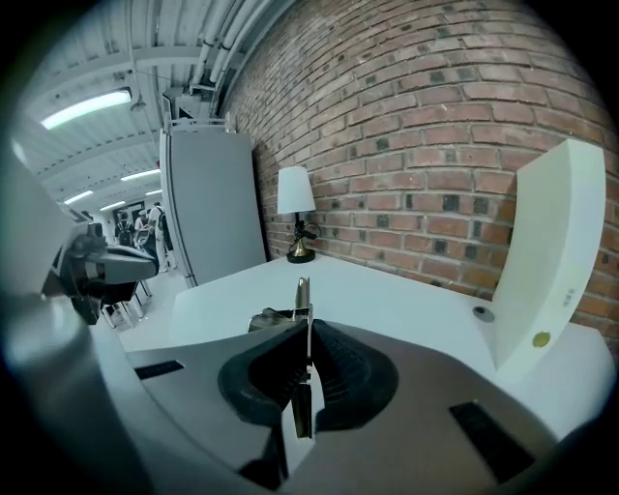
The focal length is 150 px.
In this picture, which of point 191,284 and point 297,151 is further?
point 191,284

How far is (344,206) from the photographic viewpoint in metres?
0.52

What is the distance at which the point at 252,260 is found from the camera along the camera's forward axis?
3.172ft

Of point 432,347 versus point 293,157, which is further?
point 293,157

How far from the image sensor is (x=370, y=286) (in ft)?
1.31

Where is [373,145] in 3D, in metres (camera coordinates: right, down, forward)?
(0.190, -0.316, 0.377)

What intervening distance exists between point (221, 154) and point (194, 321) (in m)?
0.88

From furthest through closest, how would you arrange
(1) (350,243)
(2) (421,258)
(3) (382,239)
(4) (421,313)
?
(1) (350,243) → (3) (382,239) → (2) (421,258) → (4) (421,313)

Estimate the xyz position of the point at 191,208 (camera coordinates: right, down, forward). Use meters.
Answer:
(-0.655, -0.217, 0.654)

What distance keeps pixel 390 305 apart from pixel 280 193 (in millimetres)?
523

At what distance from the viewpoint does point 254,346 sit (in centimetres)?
6.2

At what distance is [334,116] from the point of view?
43.2 centimetres

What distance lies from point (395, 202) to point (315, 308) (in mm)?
370

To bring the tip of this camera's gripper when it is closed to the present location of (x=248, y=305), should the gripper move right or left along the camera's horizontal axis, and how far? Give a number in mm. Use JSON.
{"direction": "left", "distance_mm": 168}

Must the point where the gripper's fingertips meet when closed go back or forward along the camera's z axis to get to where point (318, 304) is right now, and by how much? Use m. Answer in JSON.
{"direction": "forward", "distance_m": 0.250}

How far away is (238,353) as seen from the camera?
0.05 meters

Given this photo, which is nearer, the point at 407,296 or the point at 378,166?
the point at 407,296

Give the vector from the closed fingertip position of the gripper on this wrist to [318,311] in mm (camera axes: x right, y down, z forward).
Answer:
(23, 99, 224)

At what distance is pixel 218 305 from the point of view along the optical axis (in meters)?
0.37

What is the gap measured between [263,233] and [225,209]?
37.6cm

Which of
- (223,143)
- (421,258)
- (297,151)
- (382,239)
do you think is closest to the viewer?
(421,258)

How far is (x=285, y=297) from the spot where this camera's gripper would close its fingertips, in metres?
0.31

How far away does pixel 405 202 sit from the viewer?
0.36 m

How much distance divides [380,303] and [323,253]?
0.38 m

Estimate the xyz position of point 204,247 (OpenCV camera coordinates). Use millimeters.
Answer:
(-620, 0, 735)

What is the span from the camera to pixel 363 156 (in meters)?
0.42

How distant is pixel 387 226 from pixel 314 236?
0.990 ft
